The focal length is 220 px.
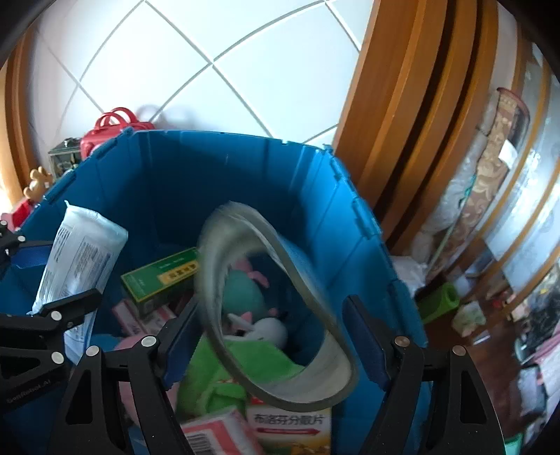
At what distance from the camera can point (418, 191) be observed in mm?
673

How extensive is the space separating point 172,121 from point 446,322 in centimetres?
157.0

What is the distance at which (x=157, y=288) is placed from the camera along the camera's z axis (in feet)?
0.852

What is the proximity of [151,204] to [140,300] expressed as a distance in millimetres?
258

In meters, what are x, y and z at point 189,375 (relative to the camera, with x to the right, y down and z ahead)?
(-0.098, 0.153, 0.196)

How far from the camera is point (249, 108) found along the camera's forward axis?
587 millimetres

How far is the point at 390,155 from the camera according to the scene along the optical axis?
21.71 inches

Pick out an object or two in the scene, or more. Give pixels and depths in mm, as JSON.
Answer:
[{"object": "white rabbit plush", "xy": [266, 329], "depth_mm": 297}, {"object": "green box", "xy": [161, 276], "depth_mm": 279}, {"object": "blue plastic bin", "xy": [182, 167], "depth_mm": 371}]

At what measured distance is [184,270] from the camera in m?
0.307

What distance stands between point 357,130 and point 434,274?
817mm

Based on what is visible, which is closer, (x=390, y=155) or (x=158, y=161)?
(x=158, y=161)

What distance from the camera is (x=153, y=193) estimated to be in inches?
15.71

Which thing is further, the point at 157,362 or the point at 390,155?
the point at 390,155

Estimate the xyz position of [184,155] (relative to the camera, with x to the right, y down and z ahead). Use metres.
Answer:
(-0.171, -0.159, 0.356)

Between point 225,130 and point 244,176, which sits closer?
point 244,176

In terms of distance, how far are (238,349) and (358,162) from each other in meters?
0.613

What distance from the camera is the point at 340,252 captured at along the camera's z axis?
243mm

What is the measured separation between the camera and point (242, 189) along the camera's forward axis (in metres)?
0.408
